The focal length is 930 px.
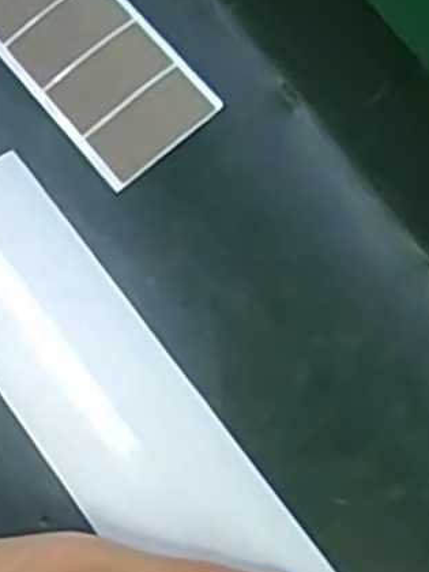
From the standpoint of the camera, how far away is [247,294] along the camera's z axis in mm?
298

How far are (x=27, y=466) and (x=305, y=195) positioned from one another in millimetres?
122

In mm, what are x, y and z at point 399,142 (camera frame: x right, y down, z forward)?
(59, -47, 306)

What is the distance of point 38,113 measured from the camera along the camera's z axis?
0.30 m

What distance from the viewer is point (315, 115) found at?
0.31 metres

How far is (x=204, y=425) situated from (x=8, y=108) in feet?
0.40

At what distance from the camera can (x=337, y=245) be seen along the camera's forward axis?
11.86 inches

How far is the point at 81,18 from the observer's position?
310mm

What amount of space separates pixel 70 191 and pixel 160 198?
0.03 metres

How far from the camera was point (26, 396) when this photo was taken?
0.28 metres

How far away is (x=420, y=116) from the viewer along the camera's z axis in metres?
0.31

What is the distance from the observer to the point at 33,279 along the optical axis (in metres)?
0.29

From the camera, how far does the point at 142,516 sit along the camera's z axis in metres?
0.28

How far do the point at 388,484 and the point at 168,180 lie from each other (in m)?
0.11

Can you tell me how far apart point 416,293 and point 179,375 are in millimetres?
78

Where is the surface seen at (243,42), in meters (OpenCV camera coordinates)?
(0.010, -0.082, 0.308)

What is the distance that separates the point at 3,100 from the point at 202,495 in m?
0.14

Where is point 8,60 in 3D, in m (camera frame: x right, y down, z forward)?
(-0.070, -0.077, 0.307)
